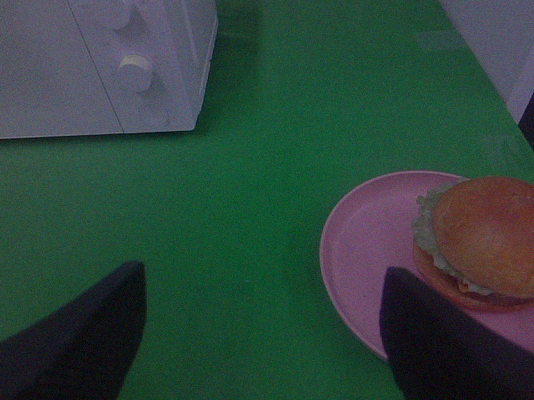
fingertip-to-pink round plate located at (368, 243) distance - 0.304 metres
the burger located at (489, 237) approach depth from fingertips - 0.156 metres
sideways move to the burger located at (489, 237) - 0.157 metres right
